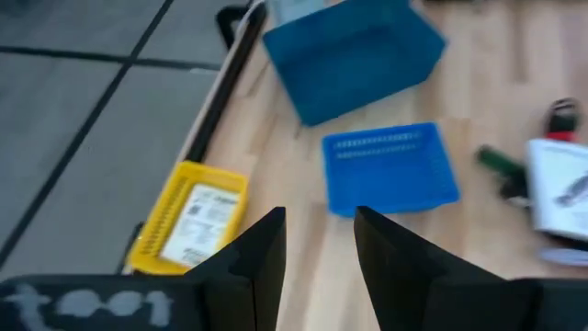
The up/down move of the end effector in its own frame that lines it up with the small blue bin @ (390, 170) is 95 mm down.
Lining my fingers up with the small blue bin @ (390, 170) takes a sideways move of 127 mm right.
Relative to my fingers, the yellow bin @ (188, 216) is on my left.
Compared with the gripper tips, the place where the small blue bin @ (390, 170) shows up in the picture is higher.
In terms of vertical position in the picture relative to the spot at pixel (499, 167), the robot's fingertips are further down.
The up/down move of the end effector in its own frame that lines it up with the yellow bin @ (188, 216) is 147 mm down.
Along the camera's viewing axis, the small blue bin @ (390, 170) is 434 mm out.
